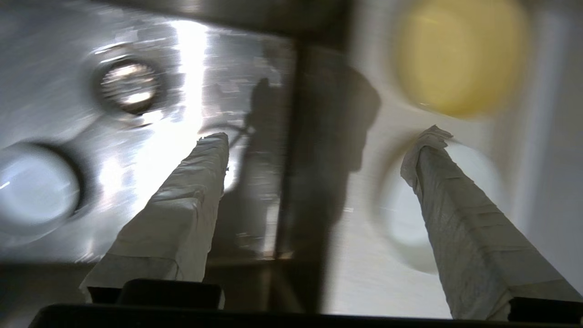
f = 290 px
What's the range from the camera to point x=219, y=125?
47.6 centimeters

